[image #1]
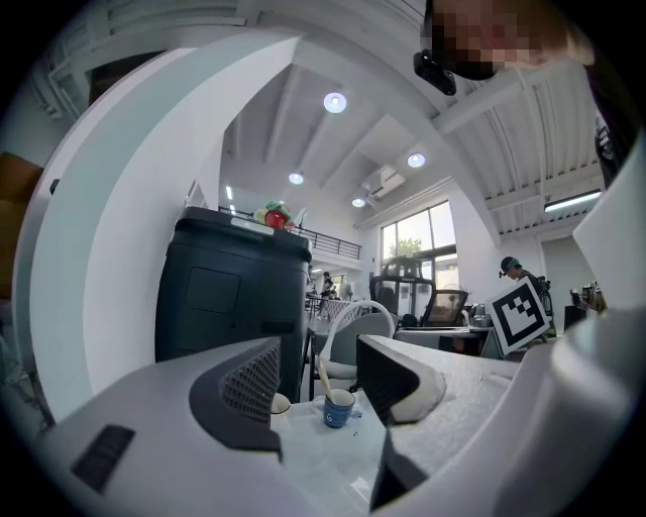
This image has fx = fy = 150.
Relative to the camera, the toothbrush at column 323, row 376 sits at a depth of 0.31m.
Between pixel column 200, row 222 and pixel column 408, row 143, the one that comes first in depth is pixel column 200, row 222.
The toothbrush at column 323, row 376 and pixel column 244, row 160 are 6.83m apart.
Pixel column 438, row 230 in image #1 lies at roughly 4.35m from the camera.
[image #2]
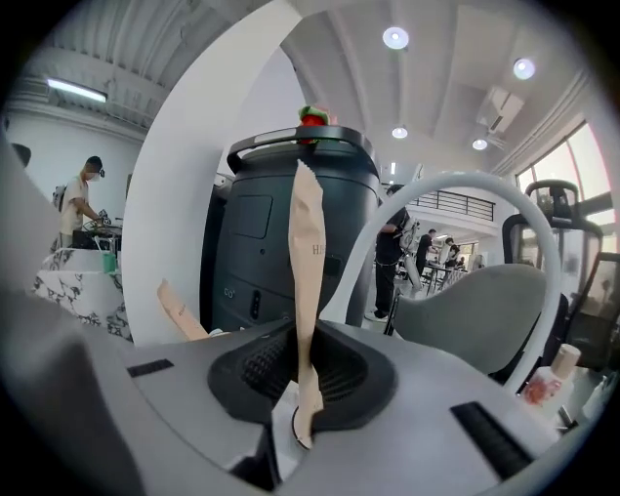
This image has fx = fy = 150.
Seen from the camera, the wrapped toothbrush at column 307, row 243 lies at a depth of 0.09m.
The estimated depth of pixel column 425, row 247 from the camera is 3.32m.
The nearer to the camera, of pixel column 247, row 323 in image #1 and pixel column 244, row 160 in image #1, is pixel column 247, row 323 in image #1.
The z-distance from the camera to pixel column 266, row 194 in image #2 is 0.39m.
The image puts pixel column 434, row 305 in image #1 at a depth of 1.23m.
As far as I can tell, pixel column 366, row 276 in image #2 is 0.36m from the camera.
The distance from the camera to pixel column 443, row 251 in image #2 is 3.31m.
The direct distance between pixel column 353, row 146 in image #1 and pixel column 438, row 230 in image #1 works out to 3.98m.
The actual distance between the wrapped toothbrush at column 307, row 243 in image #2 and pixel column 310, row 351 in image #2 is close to 0.08m.
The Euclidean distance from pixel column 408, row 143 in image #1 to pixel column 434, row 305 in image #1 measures 5.04m.
